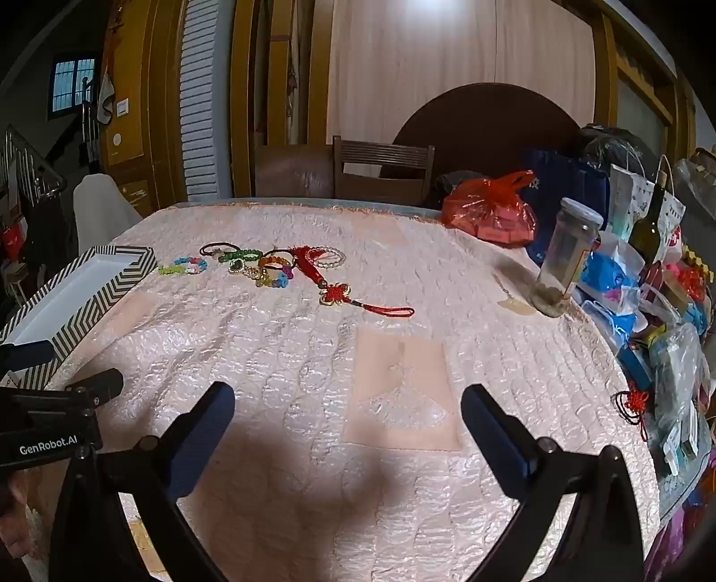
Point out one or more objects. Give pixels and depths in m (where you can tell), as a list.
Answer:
- glass jar (566, 259)
- red knot tassel (340, 293): 0.354 m
- clear bead bracelet (331, 257)
- red plastic bag (492, 210): 0.496 m
- pink tablecloth (403, 358): 0.267 m
- wooden chair (382, 186): 0.957 m

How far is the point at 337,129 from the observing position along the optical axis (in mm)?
1033

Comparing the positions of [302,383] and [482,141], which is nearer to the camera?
[302,383]

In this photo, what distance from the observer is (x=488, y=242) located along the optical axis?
20.45 inches

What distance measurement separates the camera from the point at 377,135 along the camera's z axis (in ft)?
3.445

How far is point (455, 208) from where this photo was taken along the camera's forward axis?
0.555m

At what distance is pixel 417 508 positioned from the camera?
0.496 ft

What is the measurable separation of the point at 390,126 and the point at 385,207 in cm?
64.4

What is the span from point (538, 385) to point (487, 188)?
44.2 cm

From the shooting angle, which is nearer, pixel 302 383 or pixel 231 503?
pixel 231 503

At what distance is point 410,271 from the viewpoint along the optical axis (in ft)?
1.344

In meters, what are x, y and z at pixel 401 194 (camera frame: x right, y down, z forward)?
(0.214, -0.426, 0.972)

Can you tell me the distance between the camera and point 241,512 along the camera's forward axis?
14.1 centimetres

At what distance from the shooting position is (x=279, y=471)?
171 millimetres

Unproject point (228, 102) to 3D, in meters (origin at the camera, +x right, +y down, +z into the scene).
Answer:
(-0.558, -0.971, 0.953)

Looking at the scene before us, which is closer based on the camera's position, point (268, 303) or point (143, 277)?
point (268, 303)

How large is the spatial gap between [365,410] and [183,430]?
0.561 feet

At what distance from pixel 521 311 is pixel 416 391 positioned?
231 mm
